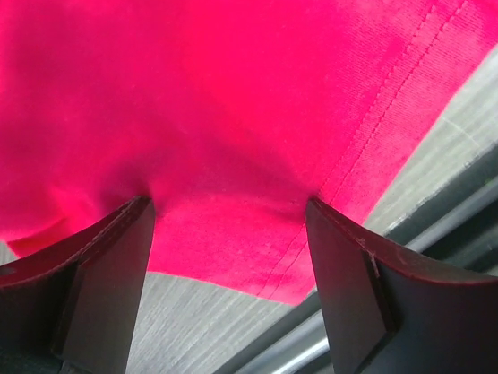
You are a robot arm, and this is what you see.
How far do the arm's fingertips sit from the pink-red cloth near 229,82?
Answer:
approx. 2.2 in
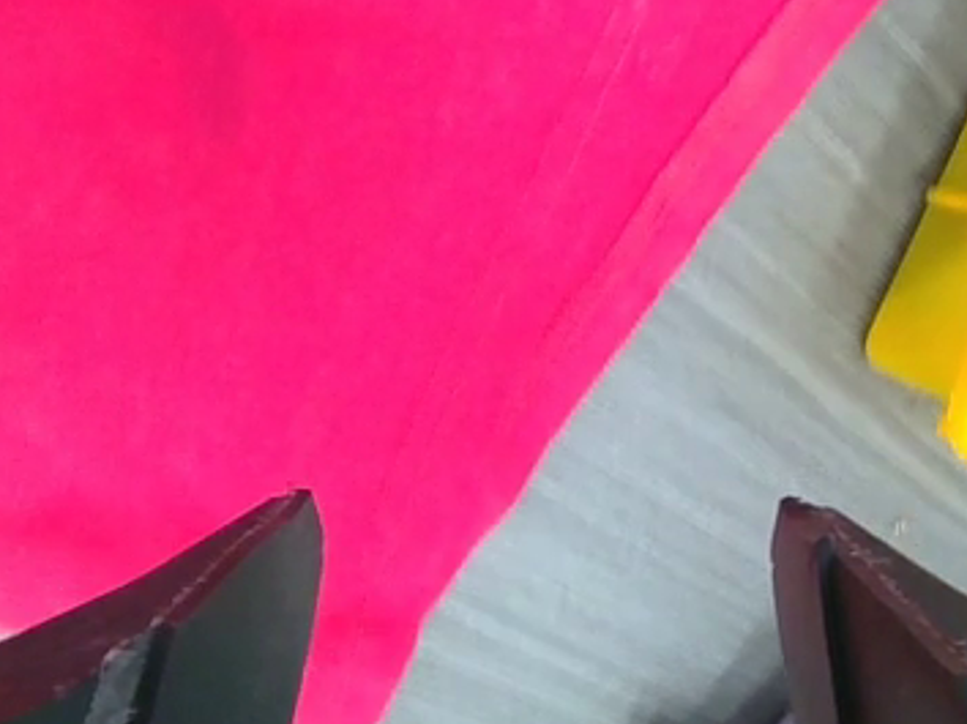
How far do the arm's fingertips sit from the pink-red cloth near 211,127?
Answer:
approx. 4.7 in
